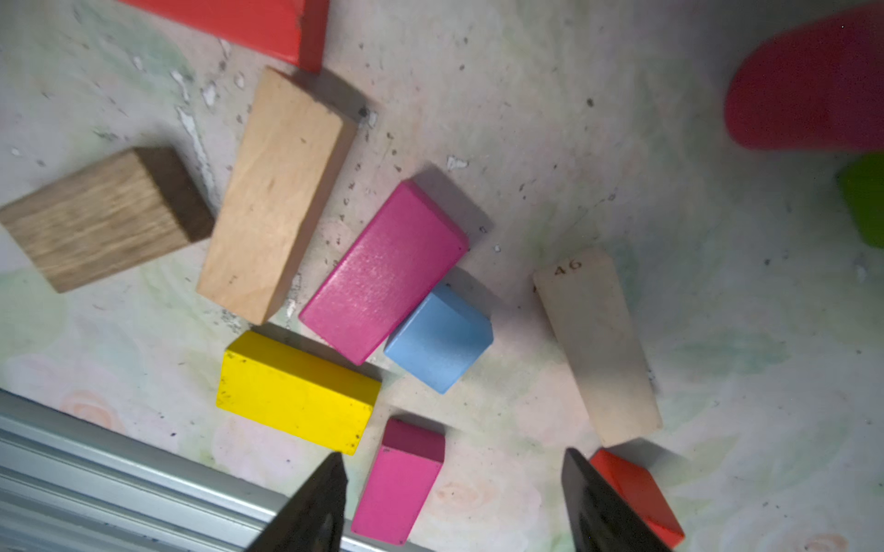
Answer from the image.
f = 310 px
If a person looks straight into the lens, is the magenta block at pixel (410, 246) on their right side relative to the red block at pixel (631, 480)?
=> Yes.
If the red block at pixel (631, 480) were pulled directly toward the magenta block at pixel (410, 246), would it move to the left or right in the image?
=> Left.
